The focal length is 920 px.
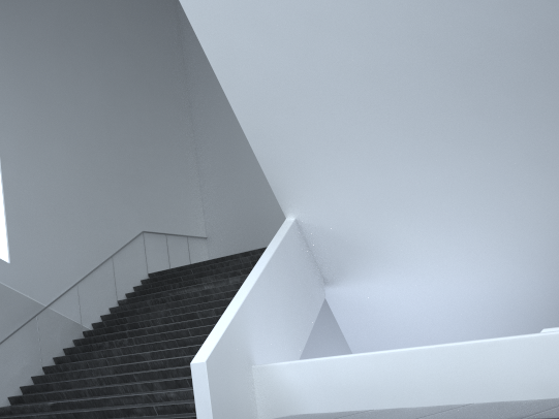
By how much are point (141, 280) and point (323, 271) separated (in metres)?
6.04

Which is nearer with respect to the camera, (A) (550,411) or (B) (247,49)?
(A) (550,411)

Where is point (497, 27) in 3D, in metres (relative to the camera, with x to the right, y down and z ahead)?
(2.69, -2.25, 11.48)

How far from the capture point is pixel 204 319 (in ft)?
57.2

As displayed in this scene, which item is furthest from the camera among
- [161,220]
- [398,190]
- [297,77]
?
[161,220]

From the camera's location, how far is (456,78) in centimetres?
1254

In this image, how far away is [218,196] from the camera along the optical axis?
2631 cm

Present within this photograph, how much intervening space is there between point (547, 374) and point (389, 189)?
5.38 metres

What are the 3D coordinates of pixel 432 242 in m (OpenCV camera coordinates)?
(2.67, 0.57, 16.07)

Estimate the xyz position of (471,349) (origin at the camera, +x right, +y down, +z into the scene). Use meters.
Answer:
(2.36, 1.73, 11.32)

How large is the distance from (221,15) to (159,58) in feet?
41.1

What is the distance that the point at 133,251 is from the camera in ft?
75.3

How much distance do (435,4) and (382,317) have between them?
9051 mm

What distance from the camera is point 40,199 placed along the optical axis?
20.0 meters

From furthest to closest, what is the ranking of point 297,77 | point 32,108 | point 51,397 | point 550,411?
point 32,108 > point 51,397 > point 297,77 > point 550,411

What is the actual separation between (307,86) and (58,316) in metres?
8.74

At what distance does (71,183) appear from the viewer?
69.3ft

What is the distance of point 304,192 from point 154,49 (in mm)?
10758

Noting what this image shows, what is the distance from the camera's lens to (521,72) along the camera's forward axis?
11901 millimetres

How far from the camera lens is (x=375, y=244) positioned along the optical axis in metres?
17.0

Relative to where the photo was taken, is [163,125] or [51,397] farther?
[163,125]

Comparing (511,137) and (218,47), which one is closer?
(511,137)

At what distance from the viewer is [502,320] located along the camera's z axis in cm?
1707
